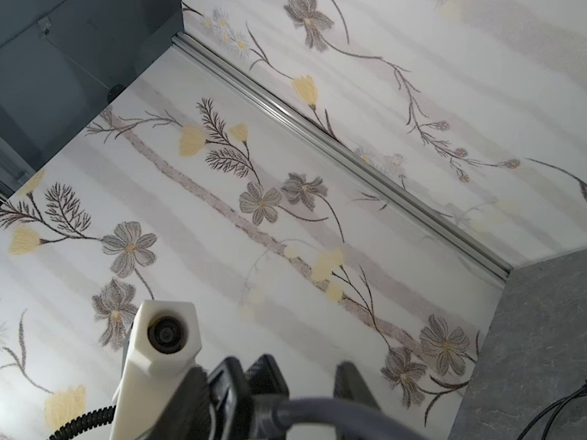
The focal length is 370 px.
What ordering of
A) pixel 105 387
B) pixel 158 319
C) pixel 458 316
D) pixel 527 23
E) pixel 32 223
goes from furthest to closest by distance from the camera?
pixel 458 316
pixel 32 223
pixel 105 387
pixel 527 23
pixel 158 319

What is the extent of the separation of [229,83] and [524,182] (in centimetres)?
65.4

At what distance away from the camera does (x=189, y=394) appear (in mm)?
83

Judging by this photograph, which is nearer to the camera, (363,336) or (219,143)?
(363,336)

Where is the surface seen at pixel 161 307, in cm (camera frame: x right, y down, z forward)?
(-7.3, 4.4, 20.4)

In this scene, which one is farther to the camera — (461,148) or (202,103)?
(202,103)

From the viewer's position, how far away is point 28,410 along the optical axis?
651 millimetres

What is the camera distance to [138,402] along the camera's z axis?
18.3 cm

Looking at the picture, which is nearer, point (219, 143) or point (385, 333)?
point (385, 333)

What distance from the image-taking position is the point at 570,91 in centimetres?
51.9

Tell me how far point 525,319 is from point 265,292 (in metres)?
0.464

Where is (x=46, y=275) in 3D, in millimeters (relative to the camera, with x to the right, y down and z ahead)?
(-494, 102, 711)

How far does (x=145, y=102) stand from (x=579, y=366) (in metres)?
0.910

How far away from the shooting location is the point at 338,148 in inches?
34.53

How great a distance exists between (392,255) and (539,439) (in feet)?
1.240

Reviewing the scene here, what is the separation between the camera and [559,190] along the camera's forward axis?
646 mm

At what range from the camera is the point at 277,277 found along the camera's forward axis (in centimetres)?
78.9

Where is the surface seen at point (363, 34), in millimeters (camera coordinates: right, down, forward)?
(120, -302, 623)

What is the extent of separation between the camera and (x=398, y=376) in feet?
2.548

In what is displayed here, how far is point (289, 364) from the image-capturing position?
74.8cm

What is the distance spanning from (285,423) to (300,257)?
71.2cm

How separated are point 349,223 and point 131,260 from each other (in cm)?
47.6

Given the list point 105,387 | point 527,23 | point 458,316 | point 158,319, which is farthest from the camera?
point 458,316
